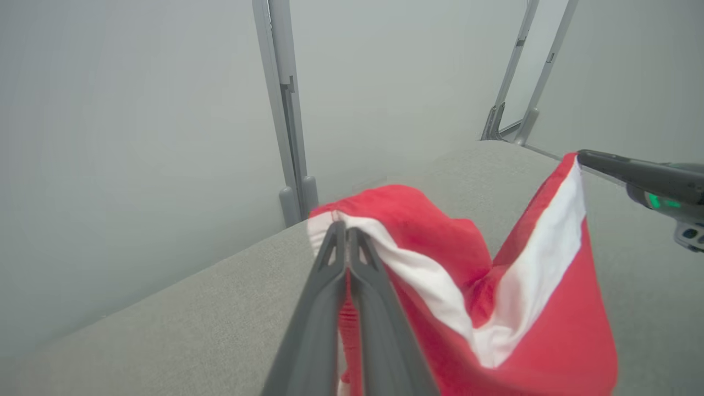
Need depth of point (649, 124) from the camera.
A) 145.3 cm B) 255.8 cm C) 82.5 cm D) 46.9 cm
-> C
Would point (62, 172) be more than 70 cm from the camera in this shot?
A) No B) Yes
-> A
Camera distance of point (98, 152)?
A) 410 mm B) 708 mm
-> A
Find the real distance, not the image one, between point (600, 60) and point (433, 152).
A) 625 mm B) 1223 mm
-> A
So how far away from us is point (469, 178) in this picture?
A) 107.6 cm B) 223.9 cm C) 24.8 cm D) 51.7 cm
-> D
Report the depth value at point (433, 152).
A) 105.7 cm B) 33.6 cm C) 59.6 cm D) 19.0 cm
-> A
